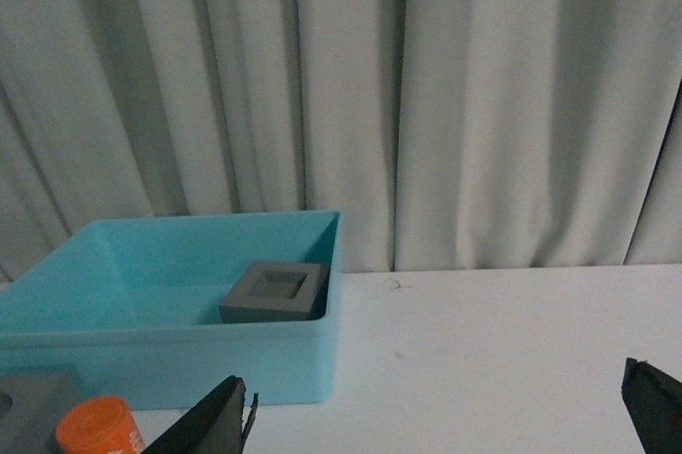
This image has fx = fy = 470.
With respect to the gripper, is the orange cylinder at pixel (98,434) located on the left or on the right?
left
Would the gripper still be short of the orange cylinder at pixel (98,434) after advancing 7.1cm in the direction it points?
yes
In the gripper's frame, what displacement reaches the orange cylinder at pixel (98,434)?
left 20.3cm, down 18.9cm, forward 14.8cm
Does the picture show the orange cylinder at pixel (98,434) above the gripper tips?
no
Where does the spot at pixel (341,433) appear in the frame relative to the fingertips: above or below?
below
